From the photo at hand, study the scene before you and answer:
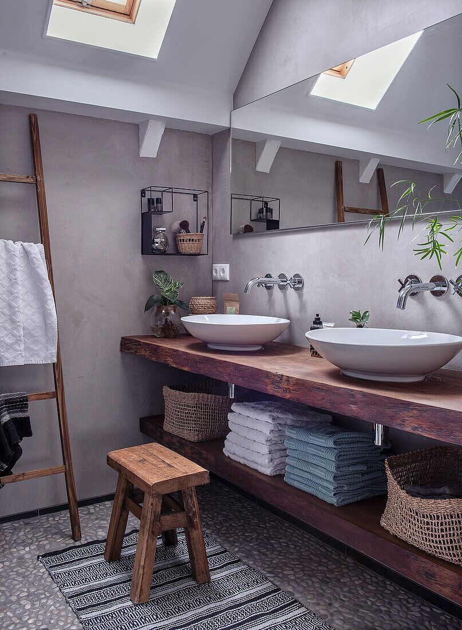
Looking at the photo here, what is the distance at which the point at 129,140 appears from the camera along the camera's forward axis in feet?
8.93

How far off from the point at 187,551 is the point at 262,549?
0.31 meters

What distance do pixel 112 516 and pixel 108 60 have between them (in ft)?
6.49

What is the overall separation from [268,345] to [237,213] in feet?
2.51

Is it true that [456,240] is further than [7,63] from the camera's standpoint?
No

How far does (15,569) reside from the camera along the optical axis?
2078 millimetres

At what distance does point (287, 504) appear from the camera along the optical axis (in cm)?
187

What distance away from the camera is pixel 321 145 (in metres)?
2.24

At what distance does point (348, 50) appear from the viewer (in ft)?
6.98

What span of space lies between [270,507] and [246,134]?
1.84m

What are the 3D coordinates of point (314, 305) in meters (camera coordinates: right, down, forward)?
(0.37, -0.04, 2.35)

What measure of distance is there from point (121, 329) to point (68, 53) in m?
1.30

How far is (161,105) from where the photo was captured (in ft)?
8.54

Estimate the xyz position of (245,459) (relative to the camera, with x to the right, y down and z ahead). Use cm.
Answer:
(6, 58, 215)

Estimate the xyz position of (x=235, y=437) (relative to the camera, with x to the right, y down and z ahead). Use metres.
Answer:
(0.02, 0.51, 2.22)

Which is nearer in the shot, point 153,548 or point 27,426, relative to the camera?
point 153,548

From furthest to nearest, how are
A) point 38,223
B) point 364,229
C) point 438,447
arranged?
point 38,223, point 364,229, point 438,447

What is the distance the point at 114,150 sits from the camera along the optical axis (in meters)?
2.68

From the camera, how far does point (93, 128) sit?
261cm

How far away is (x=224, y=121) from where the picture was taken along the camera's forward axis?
2.80 meters

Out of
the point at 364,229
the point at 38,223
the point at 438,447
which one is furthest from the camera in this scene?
the point at 38,223

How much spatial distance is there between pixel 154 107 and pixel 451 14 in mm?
1376

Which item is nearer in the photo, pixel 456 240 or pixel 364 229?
pixel 456 240
